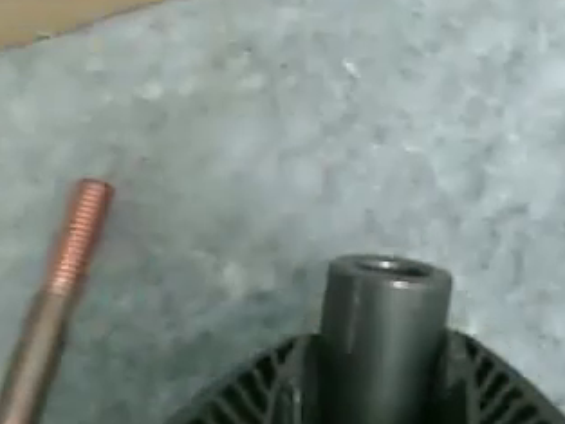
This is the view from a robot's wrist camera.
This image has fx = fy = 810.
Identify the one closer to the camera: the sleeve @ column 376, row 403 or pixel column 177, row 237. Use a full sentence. Weighing the sleeve @ column 376, row 403 against pixel column 177, row 237 for camera distance, the nearer is the sleeve @ column 376, row 403.
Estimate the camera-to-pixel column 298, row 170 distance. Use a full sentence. Along the camera's viewing axis, pixel column 298, row 170 is 20 cm out.
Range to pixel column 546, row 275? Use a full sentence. Pixel column 546, row 275 is at a depth of 16 cm.
